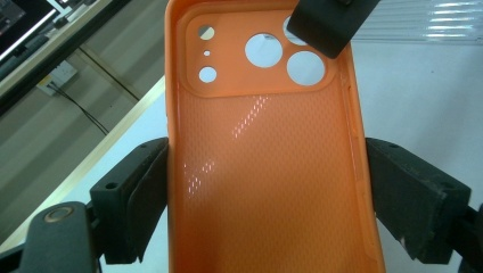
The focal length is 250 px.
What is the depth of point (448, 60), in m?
0.19
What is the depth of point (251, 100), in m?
0.10
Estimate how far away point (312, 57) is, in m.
0.28
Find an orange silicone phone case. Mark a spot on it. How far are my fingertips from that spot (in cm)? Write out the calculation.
Where the fingertips would meet: at (263, 153), depth ≈ 11.4 cm
Orange silicone phone case: at (270, 201), depth ≈ 8.9 cm
Ahead = object depth - fingertip depth = 8.9 - 11.4 = -2.5 cm
Right of the fingertips ≈ 0.1 cm
Down from the fingertips ≈ 1.6 cm
Straight-line distance = sqrt(ahead^2 + right^2 + down^2) = sqrt((-2.5)^2 + 0.1^2 + 1.6^2) = 3.0 cm
